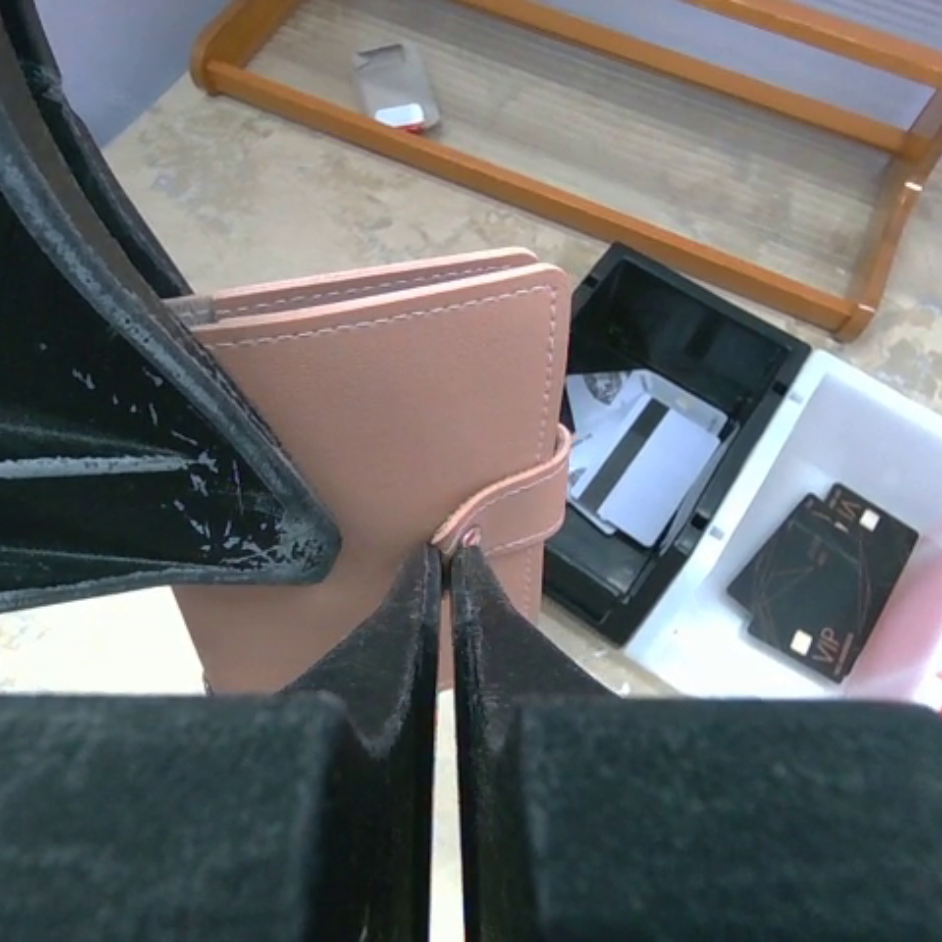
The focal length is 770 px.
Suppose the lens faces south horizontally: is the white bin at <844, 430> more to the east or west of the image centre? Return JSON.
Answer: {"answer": "west"}
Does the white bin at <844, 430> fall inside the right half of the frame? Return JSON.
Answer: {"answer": "yes"}
